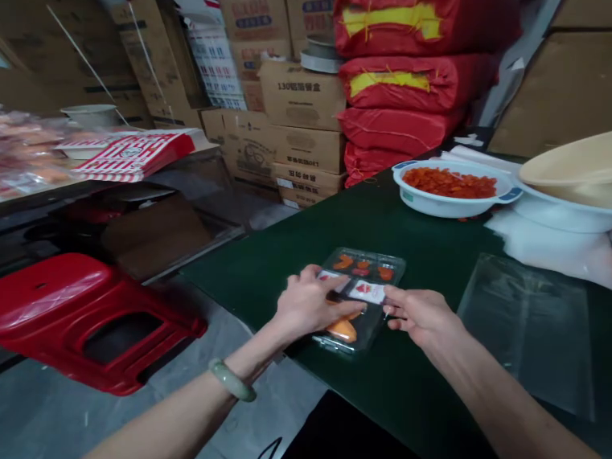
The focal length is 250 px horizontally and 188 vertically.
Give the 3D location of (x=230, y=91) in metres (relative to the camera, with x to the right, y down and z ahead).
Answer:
(-0.507, -1.257, 1.830)

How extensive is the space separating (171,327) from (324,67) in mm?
1477

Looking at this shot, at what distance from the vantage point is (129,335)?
1192mm

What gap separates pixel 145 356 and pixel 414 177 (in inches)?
45.47

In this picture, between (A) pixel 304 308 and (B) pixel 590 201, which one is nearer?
(A) pixel 304 308

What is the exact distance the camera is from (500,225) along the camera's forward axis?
1.606ft

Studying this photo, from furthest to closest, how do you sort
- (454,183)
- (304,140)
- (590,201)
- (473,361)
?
(304,140) > (454,183) > (590,201) > (473,361)

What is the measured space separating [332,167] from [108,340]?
1.478 m

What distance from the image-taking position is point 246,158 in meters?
1.872

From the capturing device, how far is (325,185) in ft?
4.964

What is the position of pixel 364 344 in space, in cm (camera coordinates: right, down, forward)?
(7.4, 19.4, 30.6)

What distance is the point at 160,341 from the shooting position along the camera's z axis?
3.049 feet

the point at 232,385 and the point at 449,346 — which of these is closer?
the point at 449,346

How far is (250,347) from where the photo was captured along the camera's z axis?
0.846 feet

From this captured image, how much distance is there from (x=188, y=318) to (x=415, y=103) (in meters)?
1.441

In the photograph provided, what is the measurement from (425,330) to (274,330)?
156 mm

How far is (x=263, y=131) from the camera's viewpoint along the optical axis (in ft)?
5.293

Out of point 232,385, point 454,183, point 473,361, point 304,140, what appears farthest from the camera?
point 304,140

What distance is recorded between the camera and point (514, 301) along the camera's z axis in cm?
33.8

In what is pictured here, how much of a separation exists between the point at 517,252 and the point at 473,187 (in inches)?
9.71

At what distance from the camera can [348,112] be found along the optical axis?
112.8cm

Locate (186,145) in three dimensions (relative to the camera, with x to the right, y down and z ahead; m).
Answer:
(-0.441, -0.419, 1.019)

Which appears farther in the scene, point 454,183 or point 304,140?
point 304,140
